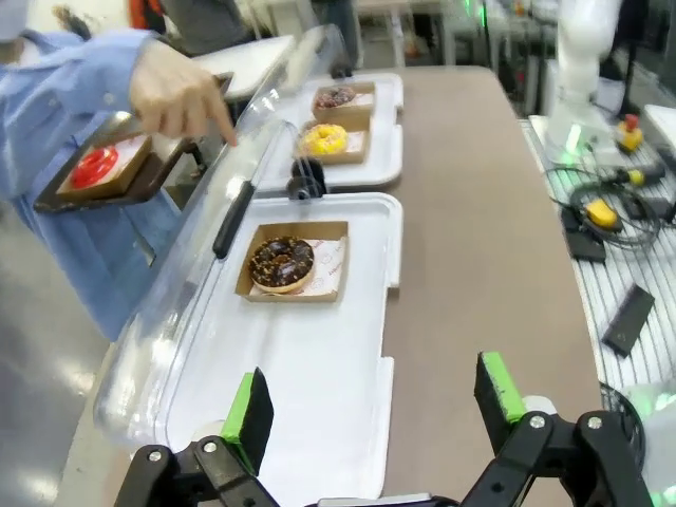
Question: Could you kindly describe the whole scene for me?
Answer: A brown table holds white trays with boxed donuts beside a clear curved cover, and black gripper fingers with green parts reach in from the bottom. On the left, a person in a blue shirt holds a dark tray with a red-iced donut and points toward the display. On the right, there is a white robot-like machine with cables and other equipment on a ridged metal surface.

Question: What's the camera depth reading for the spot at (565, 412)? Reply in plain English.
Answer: That's 351 millimeters.

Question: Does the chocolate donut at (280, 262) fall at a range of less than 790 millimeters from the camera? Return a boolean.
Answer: True

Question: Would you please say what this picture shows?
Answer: It shows a gripper's view of donuts in small cardboard boxes on white trays behind a clear curved cover, with a person in a blue shirt standing alongside.

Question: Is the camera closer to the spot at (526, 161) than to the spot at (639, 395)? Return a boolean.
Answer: False

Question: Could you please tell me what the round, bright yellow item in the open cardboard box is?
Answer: It is a donut with yellow icing.

